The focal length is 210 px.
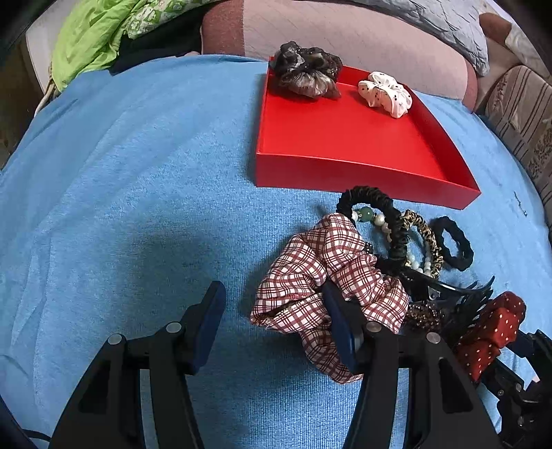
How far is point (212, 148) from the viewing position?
0.180 m

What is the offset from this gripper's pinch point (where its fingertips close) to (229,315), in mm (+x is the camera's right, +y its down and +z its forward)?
(-27, 15, -13)

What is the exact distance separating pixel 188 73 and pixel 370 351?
1.408ft

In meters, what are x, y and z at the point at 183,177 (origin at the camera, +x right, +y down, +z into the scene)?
(-0.077, -0.045, 0.162)

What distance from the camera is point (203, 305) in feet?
0.294

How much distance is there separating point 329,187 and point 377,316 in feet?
0.344

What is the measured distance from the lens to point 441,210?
169 millimetres

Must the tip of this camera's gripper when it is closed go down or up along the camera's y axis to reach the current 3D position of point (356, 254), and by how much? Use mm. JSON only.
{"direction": "up", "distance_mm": 23}

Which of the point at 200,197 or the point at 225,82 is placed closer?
the point at 200,197

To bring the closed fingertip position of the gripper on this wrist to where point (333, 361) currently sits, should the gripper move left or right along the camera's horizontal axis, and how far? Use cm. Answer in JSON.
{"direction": "right", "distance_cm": 3.0}

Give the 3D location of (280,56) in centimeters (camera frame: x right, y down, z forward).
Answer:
(0.7, -21.4, 19.5)

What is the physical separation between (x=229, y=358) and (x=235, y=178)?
131mm

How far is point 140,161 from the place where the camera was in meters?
0.169

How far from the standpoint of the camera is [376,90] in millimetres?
211

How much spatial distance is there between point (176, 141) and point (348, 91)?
0.842 feet

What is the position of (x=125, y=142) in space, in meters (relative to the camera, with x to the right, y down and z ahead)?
(-0.169, -0.100, 0.181)

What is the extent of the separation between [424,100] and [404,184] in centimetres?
36.5

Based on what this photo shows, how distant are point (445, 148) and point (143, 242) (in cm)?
33.9

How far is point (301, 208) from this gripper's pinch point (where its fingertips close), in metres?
0.061

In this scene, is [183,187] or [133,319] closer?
[133,319]

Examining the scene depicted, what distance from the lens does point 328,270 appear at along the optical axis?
0.106 metres

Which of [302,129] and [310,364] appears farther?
[302,129]

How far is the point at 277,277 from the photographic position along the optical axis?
10.6cm

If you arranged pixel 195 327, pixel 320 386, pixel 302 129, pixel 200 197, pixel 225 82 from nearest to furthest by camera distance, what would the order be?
pixel 195 327 < pixel 320 386 < pixel 200 197 < pixel 302 129 < pixel 225 82

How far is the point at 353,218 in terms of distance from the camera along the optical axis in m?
0.149

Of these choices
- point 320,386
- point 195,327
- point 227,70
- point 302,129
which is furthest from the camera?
point 227,70

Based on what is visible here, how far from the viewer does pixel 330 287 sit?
102 millimetres
